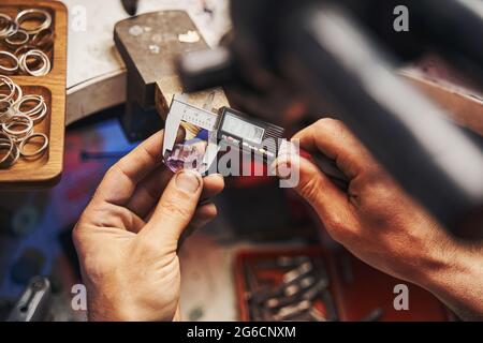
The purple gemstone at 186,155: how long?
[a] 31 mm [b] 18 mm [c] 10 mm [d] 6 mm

a

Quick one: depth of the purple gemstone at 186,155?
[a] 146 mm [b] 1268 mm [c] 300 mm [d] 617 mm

d

